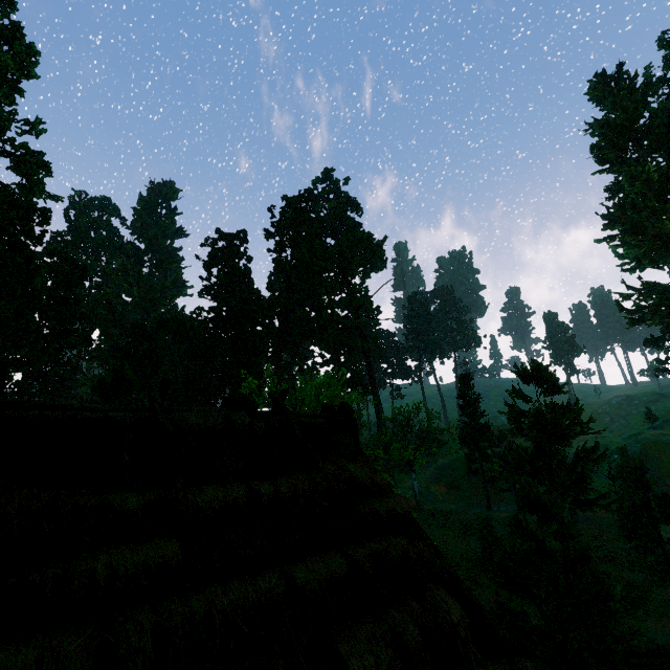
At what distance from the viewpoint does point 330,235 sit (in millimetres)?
60312

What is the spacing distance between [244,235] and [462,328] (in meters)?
55.3

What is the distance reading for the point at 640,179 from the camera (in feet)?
175

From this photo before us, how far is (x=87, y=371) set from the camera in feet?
223

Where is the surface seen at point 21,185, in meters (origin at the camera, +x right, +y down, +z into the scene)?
(-27.55, -13.11, 29.44)

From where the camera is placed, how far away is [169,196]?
77438 millimetres

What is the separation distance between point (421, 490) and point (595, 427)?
48.8 metres

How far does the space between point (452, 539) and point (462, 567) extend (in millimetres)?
3926

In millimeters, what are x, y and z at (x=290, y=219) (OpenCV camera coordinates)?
(-6354, -16521, 47844)

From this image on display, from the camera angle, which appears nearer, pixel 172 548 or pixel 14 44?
pixel 172 548

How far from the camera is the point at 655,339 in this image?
59.2m

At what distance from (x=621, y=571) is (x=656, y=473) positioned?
88.1ft

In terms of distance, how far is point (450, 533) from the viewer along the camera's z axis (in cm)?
2681

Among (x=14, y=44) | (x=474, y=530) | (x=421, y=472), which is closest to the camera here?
(x=474, y=530)

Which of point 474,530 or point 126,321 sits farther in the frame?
point 126,321

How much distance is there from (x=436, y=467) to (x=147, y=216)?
249 feet

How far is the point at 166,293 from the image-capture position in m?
70.1

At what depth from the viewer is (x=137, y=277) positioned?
65.6m

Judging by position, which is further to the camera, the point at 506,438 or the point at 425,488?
the point at 425,488

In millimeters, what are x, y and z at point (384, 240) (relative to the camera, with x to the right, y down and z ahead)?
(6986, -13310, 47062)

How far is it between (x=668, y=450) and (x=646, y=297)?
29.8 metres

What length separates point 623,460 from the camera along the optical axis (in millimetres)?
38719

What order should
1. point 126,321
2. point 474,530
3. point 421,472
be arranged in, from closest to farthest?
point 474,530 < point 421,472 < point 126,321
